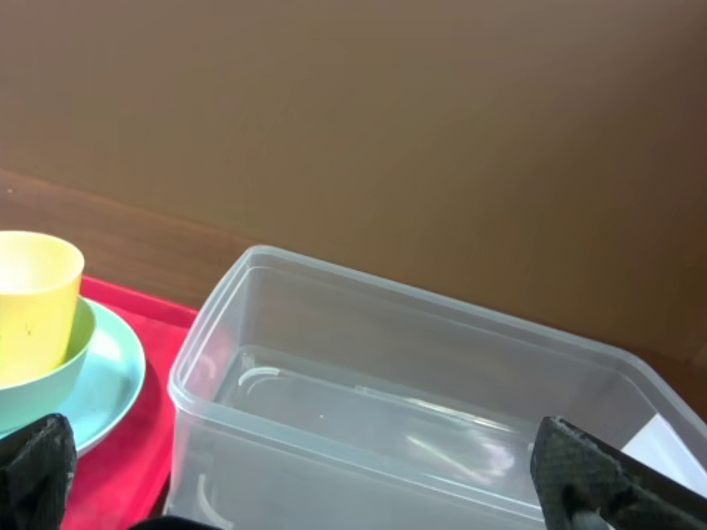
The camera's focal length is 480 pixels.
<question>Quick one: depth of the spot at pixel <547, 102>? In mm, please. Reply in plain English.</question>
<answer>The camera is separated from the spot at pixel <547, 102> by 555 millimeters.</answer>
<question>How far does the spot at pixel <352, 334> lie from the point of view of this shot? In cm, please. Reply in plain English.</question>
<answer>From where the picture was taken, the spot at pixel <352, 334> is about 38.8 centimeters away.</answer>
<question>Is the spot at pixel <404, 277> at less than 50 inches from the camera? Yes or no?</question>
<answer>yes</answer>
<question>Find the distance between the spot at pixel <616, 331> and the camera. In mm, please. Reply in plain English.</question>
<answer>From the lens, the spot at pixel <616, 331> is about 680 millimeters away.</answer>
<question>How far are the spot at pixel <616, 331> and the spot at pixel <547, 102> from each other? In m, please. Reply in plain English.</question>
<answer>The 3D distance between the spot at pixel <616, 331> and the spot at pixel <547, 102> comes to 0.329 meters.</answer>
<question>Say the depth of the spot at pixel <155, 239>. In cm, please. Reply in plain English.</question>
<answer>The spot at pixel <155, 239> is at a depth of 53.9 centimeters.</answer>
